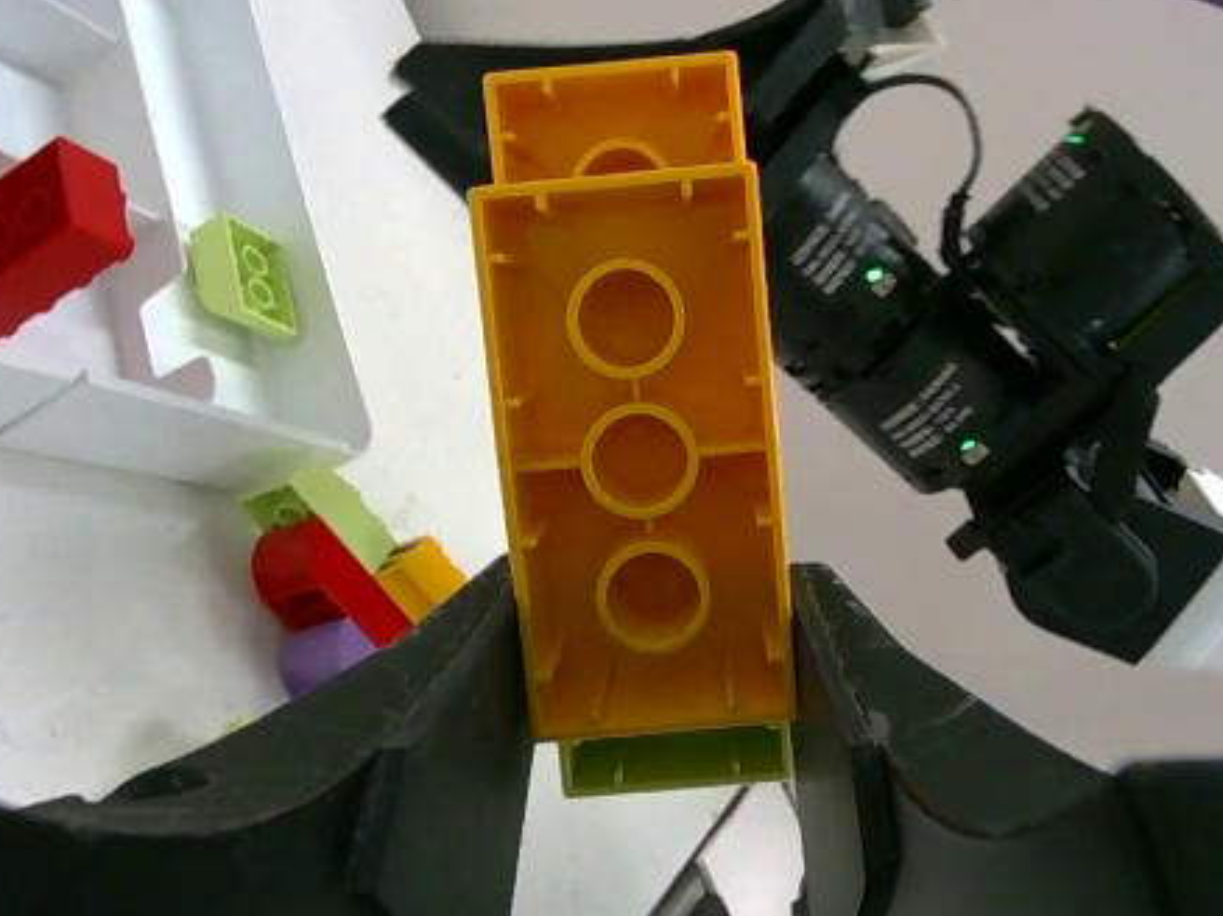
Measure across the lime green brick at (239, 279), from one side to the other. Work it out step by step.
Real span ≈ 3.9 cm
Edges: (196, 288), (287, 271)
Apparent span = sqrt((287 - 196)^2 + (288 - 271)^2) = 93 px
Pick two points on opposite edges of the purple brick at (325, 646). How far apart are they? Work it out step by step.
Real span ≈ 3.2 cm
Edges: (280, 674), (355, 629)
Apparent span = sqrt((355 - 280)^2 + (674 - 629)^2) = 87 px
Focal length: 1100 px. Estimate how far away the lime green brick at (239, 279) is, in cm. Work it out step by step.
Depth = focal length * real span / apparent span = 1100 * 3.9 / 93 = 46.1 cm
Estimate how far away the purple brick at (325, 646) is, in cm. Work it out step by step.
Depth = focal length * real span / apparent span = 1100 * 3.2 / 87 = 40.5 cm
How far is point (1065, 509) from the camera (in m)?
0.333
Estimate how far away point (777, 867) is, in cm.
74.2
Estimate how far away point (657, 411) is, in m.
0.124
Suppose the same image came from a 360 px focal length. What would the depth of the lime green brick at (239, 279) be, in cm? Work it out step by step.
Depth = focal length * real span / apparent span = 360 * 3.9 / 93 = 15.1 cm
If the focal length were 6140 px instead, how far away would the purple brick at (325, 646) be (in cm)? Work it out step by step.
Depth = focal length * real span / apparent span = 6140 * 3.2 / 87 = 225.8 cm
